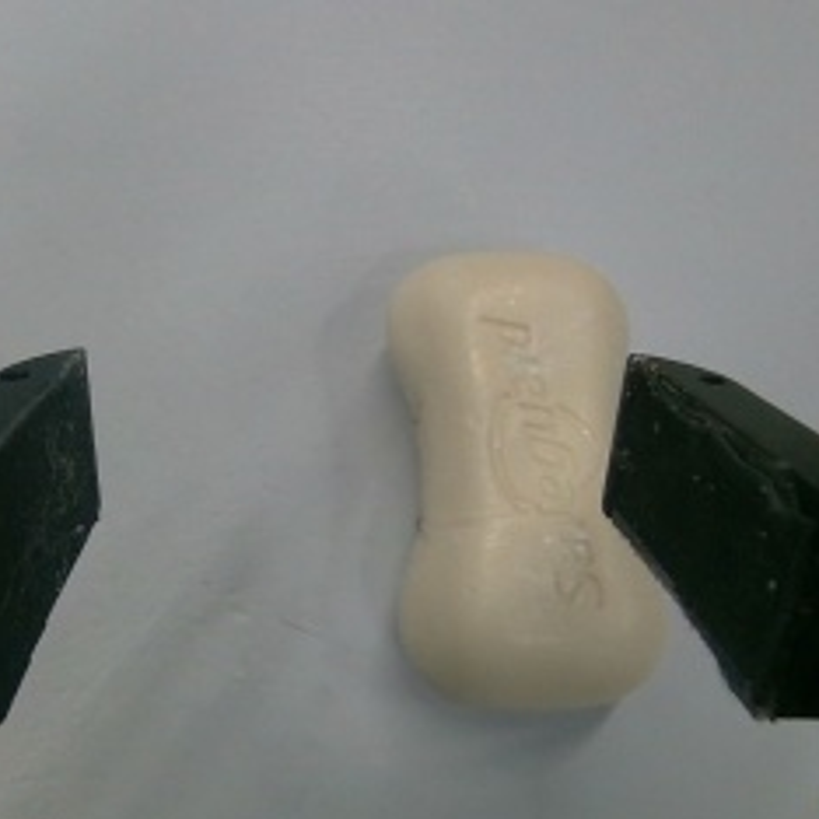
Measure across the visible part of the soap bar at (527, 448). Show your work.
Actual size ≈ 9.1 cm
Endpoints: (522, 252), (534, 710)
Apparent size = √((534 - 522)² + (710 - 252)²) = 458 px
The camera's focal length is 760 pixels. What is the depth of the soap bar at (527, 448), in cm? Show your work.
Distance from the camera = focal length · actual size / apparent size = 760 · 9.1 / 458 = 15.1 cm
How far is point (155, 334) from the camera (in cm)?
18.2
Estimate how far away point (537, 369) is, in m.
0.149
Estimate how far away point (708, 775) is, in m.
0.160
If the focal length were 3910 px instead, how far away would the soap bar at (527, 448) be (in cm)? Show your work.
Distance from the camera = focal length · actual size / apparent size = 3910 · 9.1 / 458 = 77.7 cm
